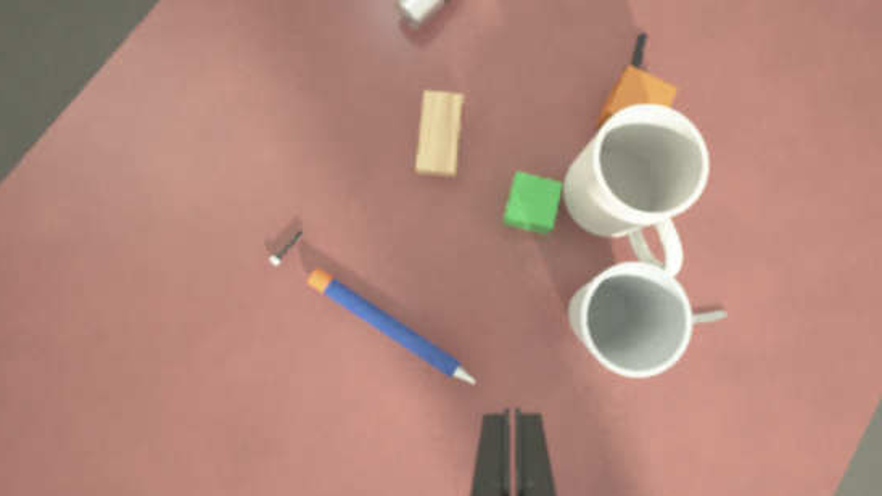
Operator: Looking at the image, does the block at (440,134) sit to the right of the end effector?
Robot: no
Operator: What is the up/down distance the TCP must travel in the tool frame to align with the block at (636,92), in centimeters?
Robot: 1.1 up
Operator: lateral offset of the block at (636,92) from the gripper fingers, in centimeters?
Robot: 9.1 right
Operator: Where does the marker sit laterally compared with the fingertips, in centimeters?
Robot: 8.3 left
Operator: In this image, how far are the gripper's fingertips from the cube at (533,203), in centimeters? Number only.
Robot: 26.2
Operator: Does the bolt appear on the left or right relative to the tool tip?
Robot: left
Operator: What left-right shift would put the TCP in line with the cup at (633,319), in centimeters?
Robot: 8.9 right
